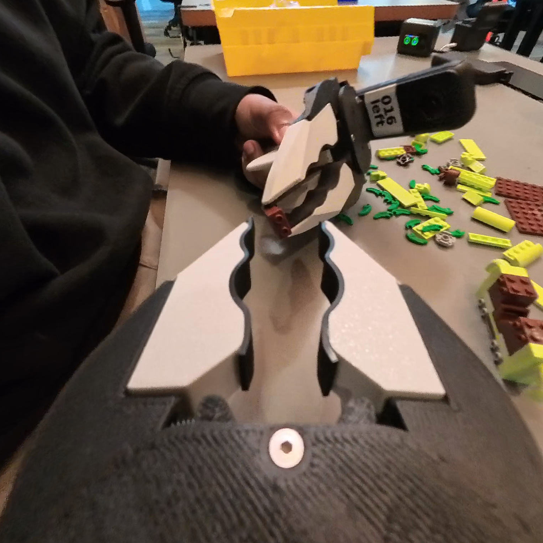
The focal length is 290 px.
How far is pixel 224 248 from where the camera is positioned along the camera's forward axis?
110 millimetres

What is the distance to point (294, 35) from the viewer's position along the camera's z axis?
484 millimetres

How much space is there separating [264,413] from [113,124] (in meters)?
0.33

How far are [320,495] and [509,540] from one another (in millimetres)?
26

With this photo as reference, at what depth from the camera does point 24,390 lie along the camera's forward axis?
176 mm

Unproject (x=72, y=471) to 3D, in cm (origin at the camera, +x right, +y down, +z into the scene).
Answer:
(-3.4, 3.4, 5.5)

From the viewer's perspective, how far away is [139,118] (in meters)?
0.30

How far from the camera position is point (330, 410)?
6.53 inches

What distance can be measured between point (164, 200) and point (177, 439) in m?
0.30

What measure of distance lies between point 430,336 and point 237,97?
29.5 centimetres

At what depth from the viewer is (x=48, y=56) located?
224mm

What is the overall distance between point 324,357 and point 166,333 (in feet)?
0.14

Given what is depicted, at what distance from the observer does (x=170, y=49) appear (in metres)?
2.94

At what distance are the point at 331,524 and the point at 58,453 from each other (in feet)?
0.16

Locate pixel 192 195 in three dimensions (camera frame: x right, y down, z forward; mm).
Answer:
(-80, -80, 297)

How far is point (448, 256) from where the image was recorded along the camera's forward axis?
0.23 m

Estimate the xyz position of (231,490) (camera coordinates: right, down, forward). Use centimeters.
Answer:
(-0.6, 3.4, 4.8)

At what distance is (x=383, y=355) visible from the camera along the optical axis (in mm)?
70
